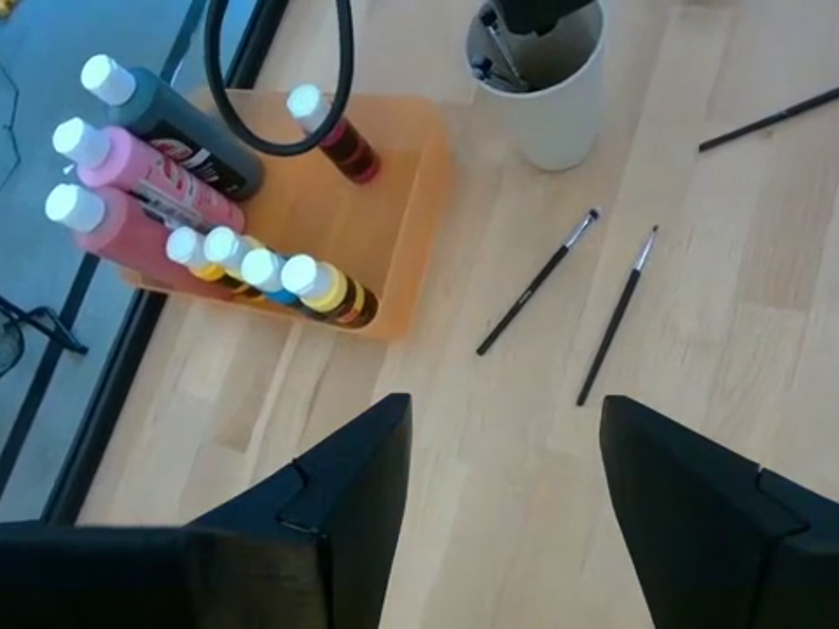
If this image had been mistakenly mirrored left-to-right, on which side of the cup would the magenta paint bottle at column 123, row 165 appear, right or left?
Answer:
Right.
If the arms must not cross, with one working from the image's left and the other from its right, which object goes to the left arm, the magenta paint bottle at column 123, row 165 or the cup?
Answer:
The magenta paint bottle.
